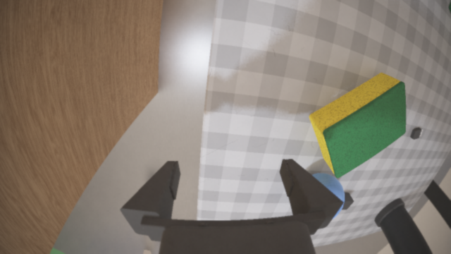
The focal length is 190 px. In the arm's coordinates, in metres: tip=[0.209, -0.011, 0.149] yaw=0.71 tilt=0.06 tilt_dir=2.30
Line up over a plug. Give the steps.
Plug: at (416, 133)
Going straight down, the gripper lands at: (227, 126)
Offset right in the picture ~ 0.313 m
Offset up in the picture ~ -0.013 m
Picture right, in the arm's axes = (cos(yaw), sin(yaw)) = (cos(0.71), sin(0.71)) = (0.758, 0.652)
Picture up, in the arm's axes = (-sin(yaw), cos(yaw)) = (-0.652, 0.758)
Move = offset right * picture right + offset up * picture up = 0.313 * (0.758, 0.652) + (-0.013) * (-0.652, 0.758) = (0.246, 0.194) m
Goal = tip + move = (0.209, -0.011) + (0.246, 0.194) = (0.455, 0.183) m
Distance to move = sqrt(0.246**2 + 0.194**2) = 0.313 m
Lined up to begin with (within 0.02 m)? 0.313 >= 0.02, so no
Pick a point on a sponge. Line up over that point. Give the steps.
Sponge: at (361, 123)
Going straight down, the gripper lands at: (227, 126)
Offset right in the picture ~ 0.129 m
Offset up in the picture ~ 0.023 m
Picture right, in the arm's axes = (cos(yaw), sin(yaw)) = (cos(0.71), sin(0.71)) = (0.758, 0.652)
Picture up, in the arm's axes = (-sin(yaw), cos(yaw)) = (-0.652, 0.758)
Move = offset right * picture right + offset up * picture up = 0.129 * (0.758, 0.652) + 0.023 * (-0.652, 0.758) = (0.083, 0.102) m
Goal = tip + move = (0.209, -0.011) + (0.083, 0.102) = (0.292, 0.091) m
Distance to move = sqrt(0.083**2 + 0.102**2) = 0.132 m
Lined up to begin with (within 0.02 m)? 0.132 >= 0.02, so no
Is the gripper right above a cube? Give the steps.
Cube: at (347, 201)
Going straight down, the gripper lands at: (227, 126)
Offset right in the picture ~ 0.191 m
Offset up in the picture ~ -0.126 m
Picture right, in the arm's axes = (cos(yaw), sin(yaw)) = (cos(0.71), sin(0.71)) = (0.758, 0.652)
Picture up, in the arm's axes = (-sin(yaw), cos(yaw)) = (-0.652, 0.758)
Move = offset right * picture right + offset up * picture up = 0.191 * (0.758, 0.652) + (-0.126) * (-0.652, 0.758) = (0.227, 0.029) m
Goal = tip + move = (0.209, -0.011) + (0.227, 0.029) = (0.436, 0.018) m
Distance to move = sqrt(0.227**2 + 0.029**2) = 0.229 m
Lined up (within 0.02 m)? 0.229 >= 0.02, so no
